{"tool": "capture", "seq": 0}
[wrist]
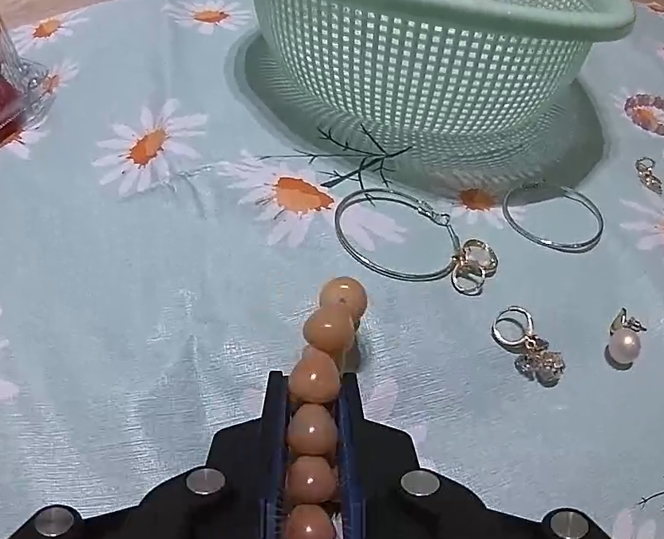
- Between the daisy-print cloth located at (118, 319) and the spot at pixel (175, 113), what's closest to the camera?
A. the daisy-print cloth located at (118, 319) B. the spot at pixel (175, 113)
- A
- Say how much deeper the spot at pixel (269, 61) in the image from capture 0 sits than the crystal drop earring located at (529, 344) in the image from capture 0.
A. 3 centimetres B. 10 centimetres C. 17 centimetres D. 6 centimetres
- B
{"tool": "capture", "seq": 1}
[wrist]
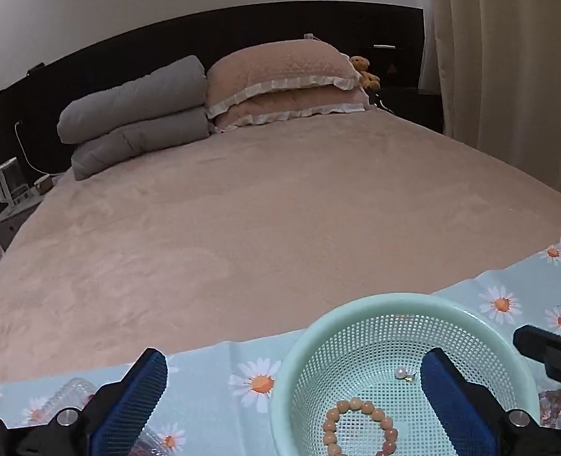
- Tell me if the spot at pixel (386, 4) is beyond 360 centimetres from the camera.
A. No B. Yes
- A
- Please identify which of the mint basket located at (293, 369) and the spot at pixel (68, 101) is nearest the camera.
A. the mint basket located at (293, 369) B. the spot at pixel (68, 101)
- A
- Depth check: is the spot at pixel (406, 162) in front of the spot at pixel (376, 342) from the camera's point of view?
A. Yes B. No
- B
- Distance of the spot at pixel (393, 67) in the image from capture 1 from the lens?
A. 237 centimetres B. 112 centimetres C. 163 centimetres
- C
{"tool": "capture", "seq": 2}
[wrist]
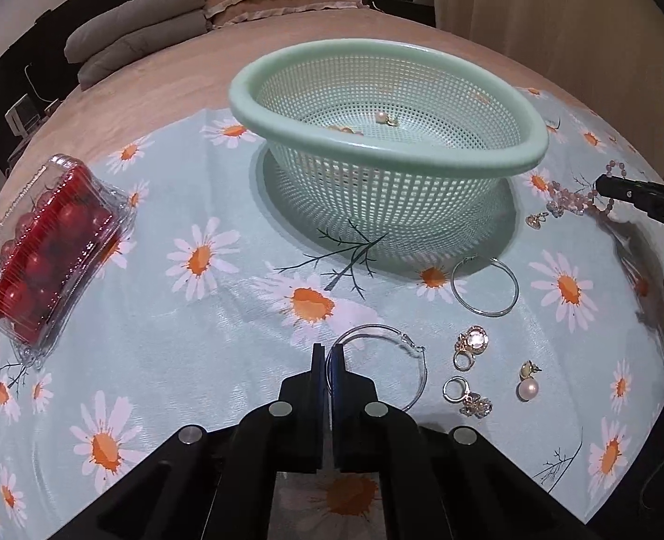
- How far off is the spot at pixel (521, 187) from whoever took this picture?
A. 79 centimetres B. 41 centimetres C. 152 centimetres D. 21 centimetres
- D
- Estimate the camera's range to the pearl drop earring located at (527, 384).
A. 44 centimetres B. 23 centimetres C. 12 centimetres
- C
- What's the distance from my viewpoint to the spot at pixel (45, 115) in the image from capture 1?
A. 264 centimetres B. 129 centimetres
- B
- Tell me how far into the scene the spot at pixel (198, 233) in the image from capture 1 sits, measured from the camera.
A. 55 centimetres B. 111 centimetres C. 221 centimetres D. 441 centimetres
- A
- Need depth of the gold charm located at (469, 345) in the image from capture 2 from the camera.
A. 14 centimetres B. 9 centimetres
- A
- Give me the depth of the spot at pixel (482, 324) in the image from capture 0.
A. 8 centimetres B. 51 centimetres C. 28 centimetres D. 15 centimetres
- D
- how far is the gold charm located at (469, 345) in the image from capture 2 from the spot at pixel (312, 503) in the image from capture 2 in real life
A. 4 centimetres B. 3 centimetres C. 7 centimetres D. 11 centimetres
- D
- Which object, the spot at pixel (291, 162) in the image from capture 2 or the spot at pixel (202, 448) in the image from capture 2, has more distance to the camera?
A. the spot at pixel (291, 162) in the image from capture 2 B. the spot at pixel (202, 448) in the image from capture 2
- A
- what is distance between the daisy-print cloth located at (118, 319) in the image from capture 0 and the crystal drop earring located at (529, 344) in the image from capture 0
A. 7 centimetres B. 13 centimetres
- B
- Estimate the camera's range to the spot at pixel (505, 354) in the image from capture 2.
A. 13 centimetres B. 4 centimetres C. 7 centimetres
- A
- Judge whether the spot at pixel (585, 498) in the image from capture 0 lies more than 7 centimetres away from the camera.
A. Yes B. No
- A
